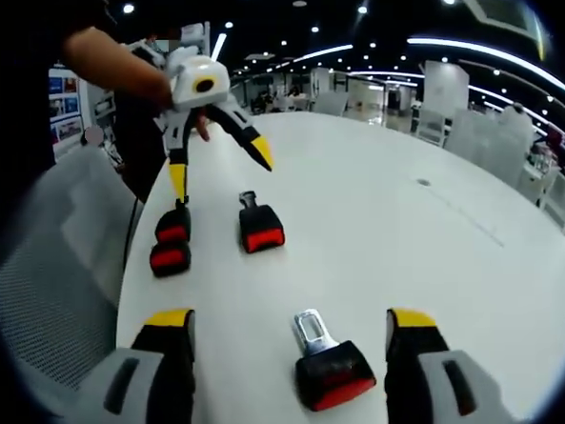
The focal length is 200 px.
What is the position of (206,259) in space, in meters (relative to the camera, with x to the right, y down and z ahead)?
(-0.096, 0.059, 0.235)

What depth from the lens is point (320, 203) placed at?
334 mm

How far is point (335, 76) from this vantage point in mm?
5264

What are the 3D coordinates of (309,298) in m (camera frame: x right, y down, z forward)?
(0.026, 0.085, 0.184)

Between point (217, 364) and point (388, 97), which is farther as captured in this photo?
point (388, 97)

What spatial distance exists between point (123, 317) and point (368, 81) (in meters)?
6.976

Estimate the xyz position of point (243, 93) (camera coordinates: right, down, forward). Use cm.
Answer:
(-125.6, -386.4, 564.9)

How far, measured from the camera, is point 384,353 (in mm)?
124

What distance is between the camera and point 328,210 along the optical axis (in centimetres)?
31.5

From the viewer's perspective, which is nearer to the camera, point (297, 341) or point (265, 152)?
point (297, 341)

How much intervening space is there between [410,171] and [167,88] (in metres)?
0.573

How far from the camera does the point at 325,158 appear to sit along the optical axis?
529 mm

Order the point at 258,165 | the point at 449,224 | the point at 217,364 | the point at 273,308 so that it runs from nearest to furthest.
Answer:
the point at 217,364 < the point at 273,308 < the point at 449,224 < the point at 258,165

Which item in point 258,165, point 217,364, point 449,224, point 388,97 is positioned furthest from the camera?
point 388,97

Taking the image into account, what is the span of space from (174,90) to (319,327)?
30.3 centimetres

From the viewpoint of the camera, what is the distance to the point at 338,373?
0.322 feet

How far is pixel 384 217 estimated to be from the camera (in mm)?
289

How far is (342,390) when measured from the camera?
8.6cm

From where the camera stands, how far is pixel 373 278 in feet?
0.643

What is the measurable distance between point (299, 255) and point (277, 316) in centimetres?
8.4

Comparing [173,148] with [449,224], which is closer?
[173,148]

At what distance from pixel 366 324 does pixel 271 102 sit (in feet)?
21.179

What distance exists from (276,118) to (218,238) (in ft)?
4.063
